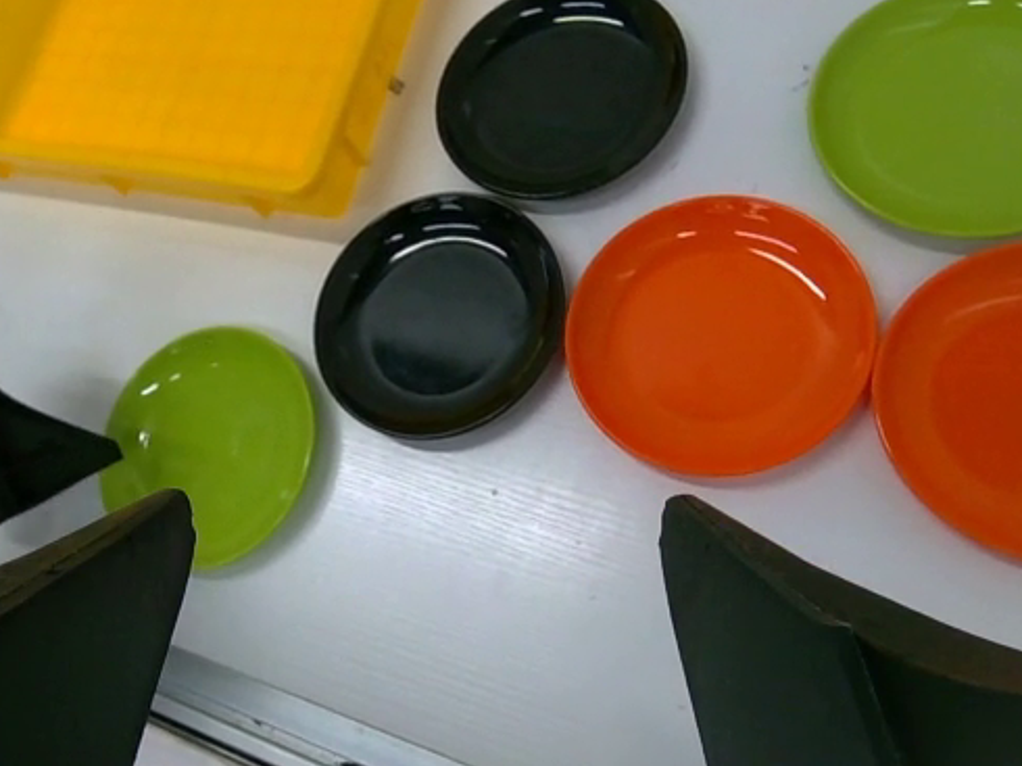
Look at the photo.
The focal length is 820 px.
For the lime-green plate at (958, 99) to be centred across the width of the image, it must move to the left.
To reach the orange plate at (720, 328), the lime-green plate at (958, 99) would have to move horizontally in the image, toward the left.
Since the lime-green plate at (958, 99) won't move, the black plate at (564, 86) must go to the right in the image to meet it.
Sliding the lime-green plate at (958, 99) over to the orange plate at (720, 328) would move it in the image in this vertical direction: down.
The vertical direction in the picture that takes the orange plate at (720, 328) to the black plate at (564, 86) is up.
